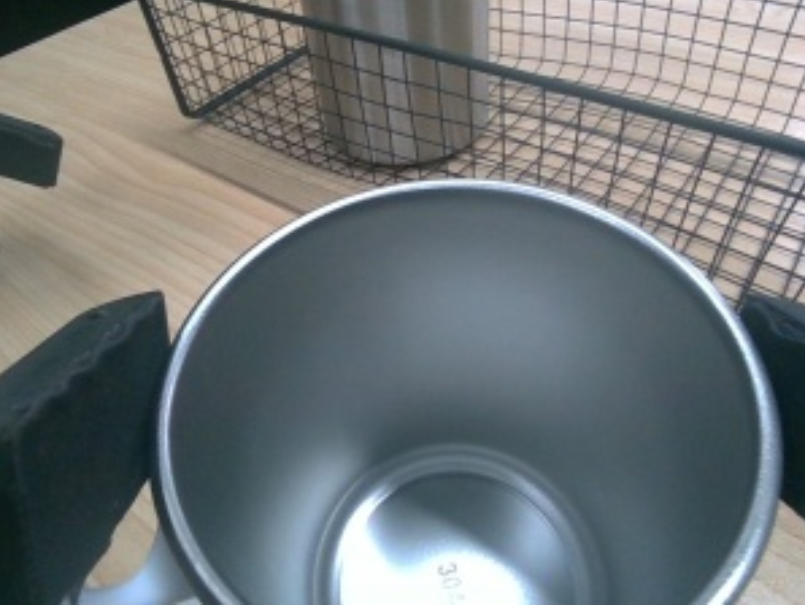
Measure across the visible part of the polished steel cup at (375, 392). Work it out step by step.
True size ≈ 7.9 cm
Edge pixels: (163, 392), (768, 392)
Size in the image = 768 − 163 = 605 px
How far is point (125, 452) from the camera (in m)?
0.074
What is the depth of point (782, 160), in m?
0.273
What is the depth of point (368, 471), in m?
0.118
